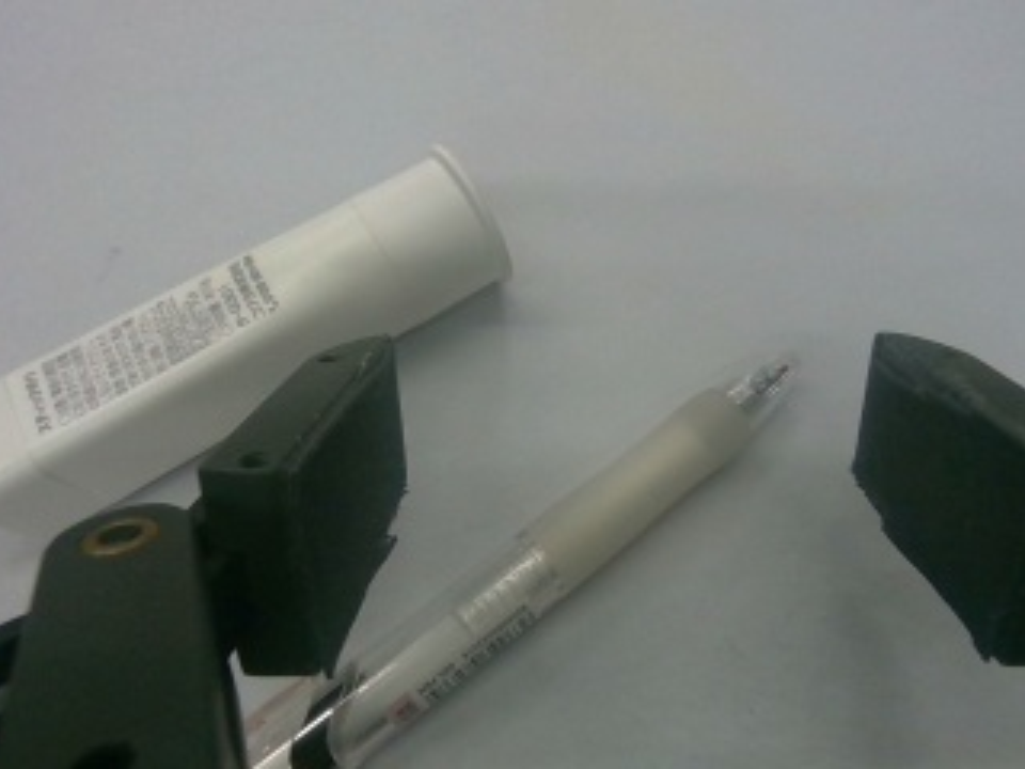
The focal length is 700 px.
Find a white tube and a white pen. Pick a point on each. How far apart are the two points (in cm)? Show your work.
White tube: at (72, 430), depth ≈ 10.0 cm
White pen: at (466, 626), depth ≈ 9.8 cm
Difference in the image plane ≈ 6.4 cm
Depth difference = 10.0 − 9.8 = 0.2 cm
Distance = √(difference in the image plane² + depth difference²) = √(6.4² + 0.2²) = 6.4 cm
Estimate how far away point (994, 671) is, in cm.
10.1
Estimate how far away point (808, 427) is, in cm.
12.0
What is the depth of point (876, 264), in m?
0.135
